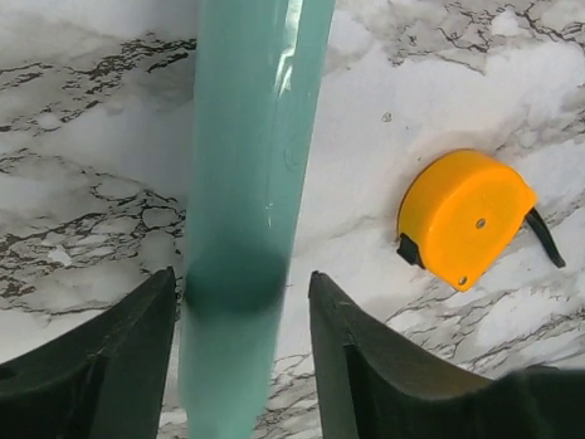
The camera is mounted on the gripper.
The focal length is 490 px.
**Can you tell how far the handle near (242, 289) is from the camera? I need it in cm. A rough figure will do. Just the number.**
14

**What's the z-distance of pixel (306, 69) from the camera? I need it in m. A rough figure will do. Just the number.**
0.12

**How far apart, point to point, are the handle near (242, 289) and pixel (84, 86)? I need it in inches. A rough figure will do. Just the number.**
3

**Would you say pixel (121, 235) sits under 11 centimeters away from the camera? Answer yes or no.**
No

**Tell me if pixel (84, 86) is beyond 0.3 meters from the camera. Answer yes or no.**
No

